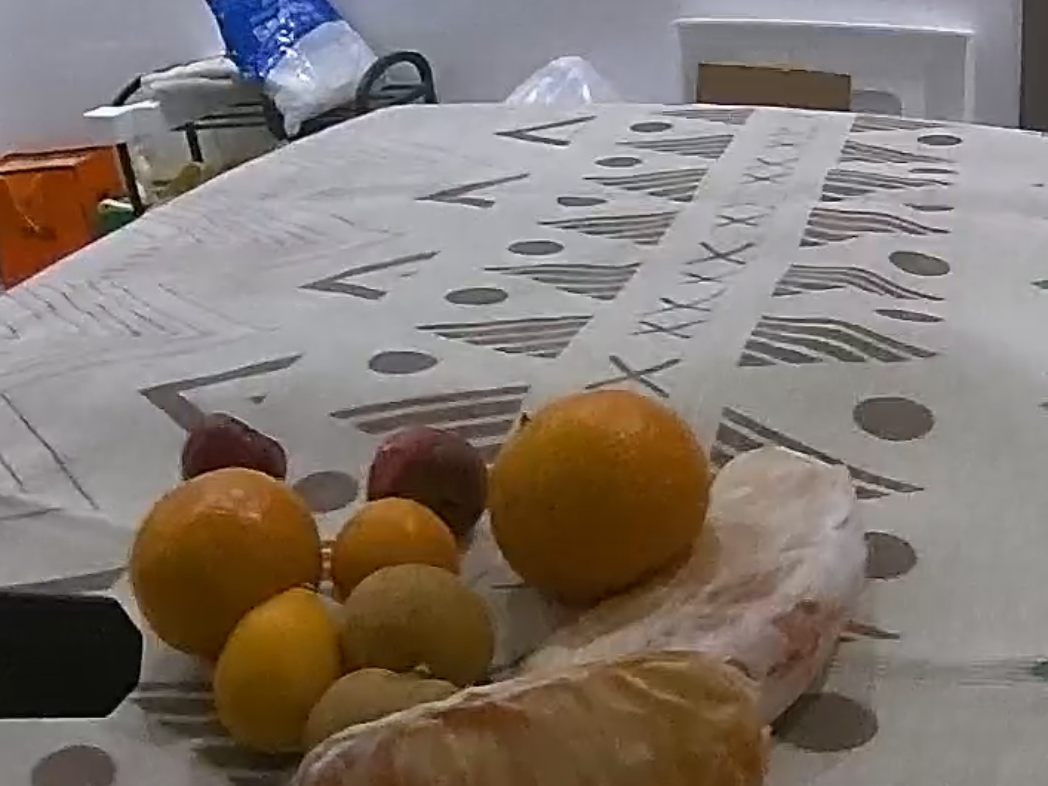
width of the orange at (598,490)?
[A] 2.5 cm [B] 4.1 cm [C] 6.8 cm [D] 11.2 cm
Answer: B
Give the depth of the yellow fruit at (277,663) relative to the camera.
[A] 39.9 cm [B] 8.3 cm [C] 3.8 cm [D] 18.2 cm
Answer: D
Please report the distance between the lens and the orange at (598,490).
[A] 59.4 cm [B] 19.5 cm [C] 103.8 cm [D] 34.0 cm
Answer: B
